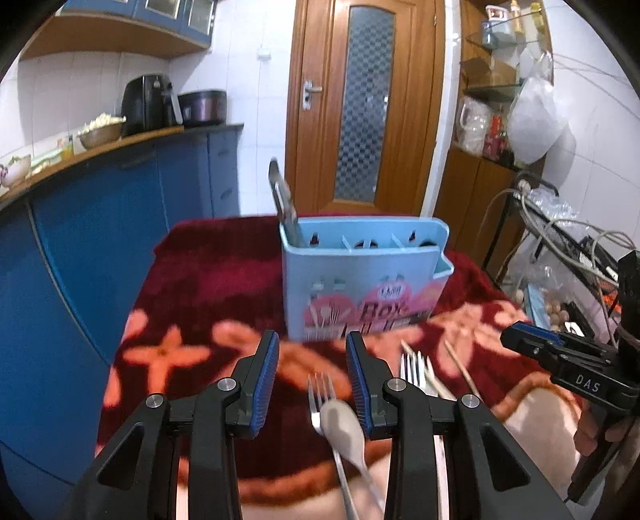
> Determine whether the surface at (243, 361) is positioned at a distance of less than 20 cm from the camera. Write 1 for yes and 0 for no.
1
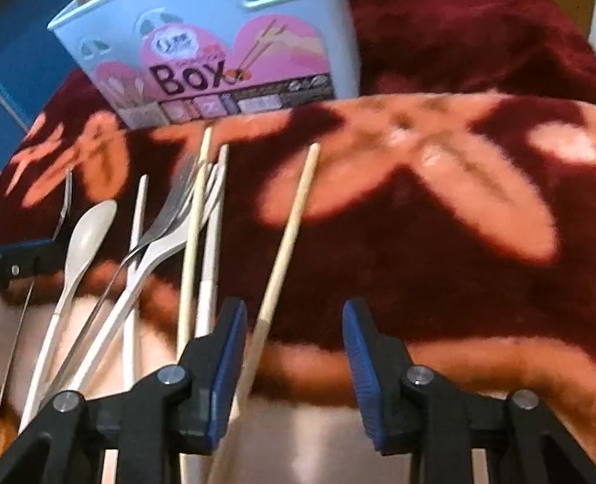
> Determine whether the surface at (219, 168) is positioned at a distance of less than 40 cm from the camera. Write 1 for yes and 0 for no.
1
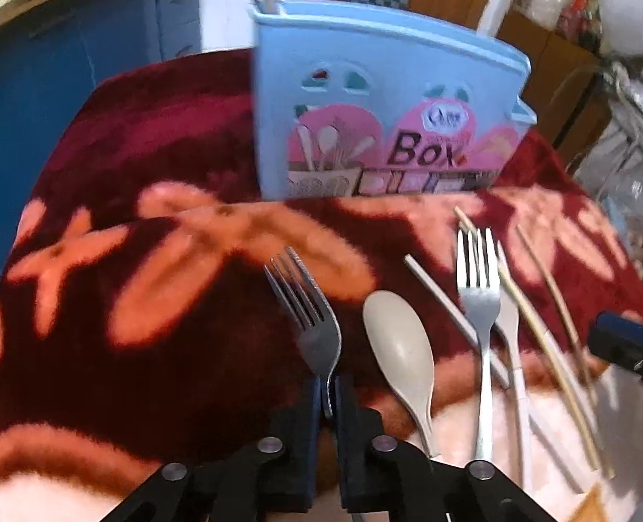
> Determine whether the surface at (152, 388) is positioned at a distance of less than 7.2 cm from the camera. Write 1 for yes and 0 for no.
0
